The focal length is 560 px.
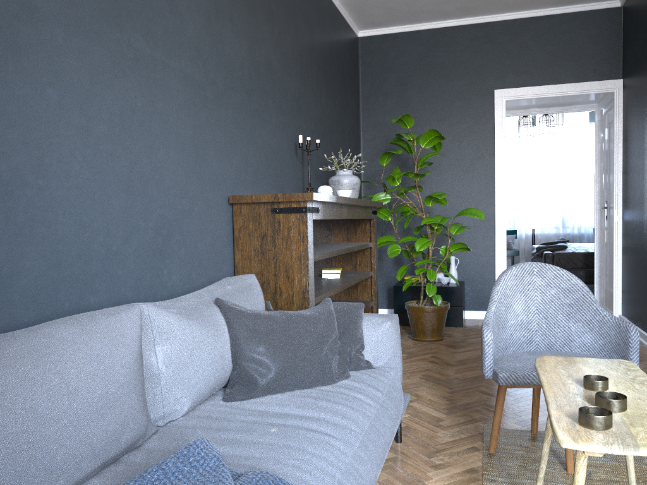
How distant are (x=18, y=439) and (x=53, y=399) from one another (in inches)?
4.7

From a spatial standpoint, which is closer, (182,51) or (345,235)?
(182,51)

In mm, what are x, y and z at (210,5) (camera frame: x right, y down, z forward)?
(-551, -1195, 2719)

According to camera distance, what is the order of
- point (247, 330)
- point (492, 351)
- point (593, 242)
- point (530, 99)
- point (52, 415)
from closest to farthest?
point (52, 415)
point (247, 330)
point (492, 351)
point (530, 99)
point (593, 242)

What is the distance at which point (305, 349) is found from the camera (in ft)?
6.64

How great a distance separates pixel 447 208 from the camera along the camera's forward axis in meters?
5.73

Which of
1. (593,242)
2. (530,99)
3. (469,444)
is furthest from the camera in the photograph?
(593,242)

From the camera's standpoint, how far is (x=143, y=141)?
2.18 metres

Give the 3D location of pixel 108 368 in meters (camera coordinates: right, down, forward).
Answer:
(-0.54, 0.29, 1.40)

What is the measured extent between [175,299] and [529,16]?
4.87 meters

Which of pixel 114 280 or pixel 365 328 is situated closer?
pixel 114 280

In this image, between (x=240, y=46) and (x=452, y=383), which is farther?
(x=452, y=383)

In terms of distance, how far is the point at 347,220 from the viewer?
4.59 metres

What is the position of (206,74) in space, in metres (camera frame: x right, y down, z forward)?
(-0.56, -0.84, 2.68)

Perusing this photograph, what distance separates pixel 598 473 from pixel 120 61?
2421 mm

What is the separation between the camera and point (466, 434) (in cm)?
266

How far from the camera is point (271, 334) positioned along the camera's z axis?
6.49ft

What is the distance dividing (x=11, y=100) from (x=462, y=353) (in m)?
3.50

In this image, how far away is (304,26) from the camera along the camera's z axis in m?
4.15

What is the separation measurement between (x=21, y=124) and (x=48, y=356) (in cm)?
73

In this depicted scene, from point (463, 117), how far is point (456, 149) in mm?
325

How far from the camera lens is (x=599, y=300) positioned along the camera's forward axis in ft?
20.4

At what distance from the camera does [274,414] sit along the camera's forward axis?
1.79 m
